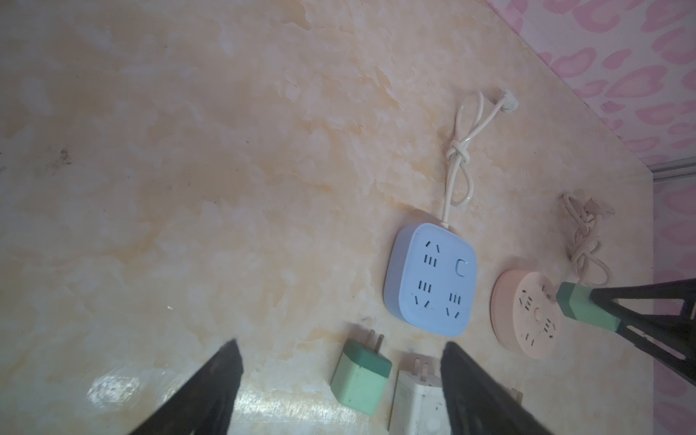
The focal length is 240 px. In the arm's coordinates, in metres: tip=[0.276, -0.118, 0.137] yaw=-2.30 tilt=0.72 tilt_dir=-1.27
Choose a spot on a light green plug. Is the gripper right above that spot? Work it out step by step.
Light green plug: pixel (578, 309)
Spot straight below the gripper: (274, 299)
Gap right in the image: about 0.334 m
Gap up in the image: about -0.024 m
Image right, in the arm's axes = (cos(yaw), sin(yaw)) = (cos(-2.30), sin(-2.30)) = (-0.666, -0.746)
Image up, in the arm's axes = (-sin(yaw), cos(yaw)) = (0.746, -0.666)
Move = gap right * image right + gap up * image up = 0.334 * (-0.666, -0.746) + (-0.024) * (0.746, -0.666) = (-0.240, -0.233) m
Goal = tip + move = (0.276, -0.118) + (-0.240, -0.233) = (0.036, -0.351) m
Length of the move = sqrt((-0.240)^2 + (-0.233)^2) = 0.334 m
Lined up (within 0.02 m)? 0.334 >= 0.02, so no
